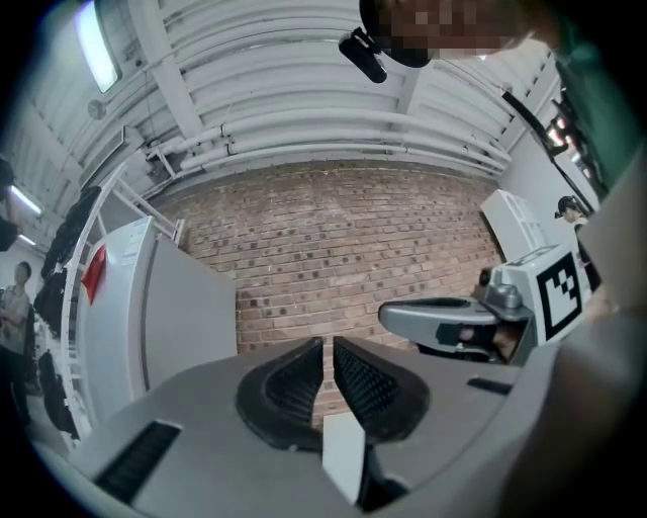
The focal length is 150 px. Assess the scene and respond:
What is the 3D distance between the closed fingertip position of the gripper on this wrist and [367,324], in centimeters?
74.6

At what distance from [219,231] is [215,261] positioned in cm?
23.4

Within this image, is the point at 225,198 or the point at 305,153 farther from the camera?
the point at 305,153

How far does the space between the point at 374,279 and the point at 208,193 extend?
150.9cm

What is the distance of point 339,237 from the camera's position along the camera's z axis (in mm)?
948

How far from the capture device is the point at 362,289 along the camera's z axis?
0.830 meters

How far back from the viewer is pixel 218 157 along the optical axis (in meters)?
0.953

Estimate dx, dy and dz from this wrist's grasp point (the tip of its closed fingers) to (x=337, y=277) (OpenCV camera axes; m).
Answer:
(0.059, 0.047, 0.743)

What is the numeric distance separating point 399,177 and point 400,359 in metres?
1.519

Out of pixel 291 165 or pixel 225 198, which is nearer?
pixel 225 198

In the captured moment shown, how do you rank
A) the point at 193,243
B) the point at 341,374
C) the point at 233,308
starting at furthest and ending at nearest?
1. the point at 193,243
2. the point at 233,308
3. the point at 341,374

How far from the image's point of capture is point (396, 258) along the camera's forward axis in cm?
90.5

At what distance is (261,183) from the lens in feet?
3.689

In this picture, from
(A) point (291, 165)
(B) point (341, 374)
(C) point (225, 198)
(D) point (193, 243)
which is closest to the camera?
(B) point (341, 374)

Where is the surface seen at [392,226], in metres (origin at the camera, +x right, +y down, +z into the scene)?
(0.468, -0.235, 0.993)

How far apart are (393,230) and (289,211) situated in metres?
0.727

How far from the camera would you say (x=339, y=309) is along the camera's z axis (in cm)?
78.9

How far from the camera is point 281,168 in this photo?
120.0 centimetres

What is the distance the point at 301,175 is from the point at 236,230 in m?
0.680

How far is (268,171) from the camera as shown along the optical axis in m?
1.185

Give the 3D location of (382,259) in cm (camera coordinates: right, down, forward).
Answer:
(35.1, -0.2, 90.0)

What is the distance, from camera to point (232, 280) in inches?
28.14

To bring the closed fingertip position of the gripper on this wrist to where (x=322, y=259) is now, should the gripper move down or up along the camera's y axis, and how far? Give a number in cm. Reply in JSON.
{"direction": "up", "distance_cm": 5.6}

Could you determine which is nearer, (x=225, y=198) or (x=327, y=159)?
(x=225, y=198)

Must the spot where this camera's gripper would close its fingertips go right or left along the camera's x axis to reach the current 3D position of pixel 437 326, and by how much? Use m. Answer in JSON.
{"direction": "right", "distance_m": 0.085}

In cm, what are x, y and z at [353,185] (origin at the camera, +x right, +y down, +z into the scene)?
(22.2, -58.8, 112.5)

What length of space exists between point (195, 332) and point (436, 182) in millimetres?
2008
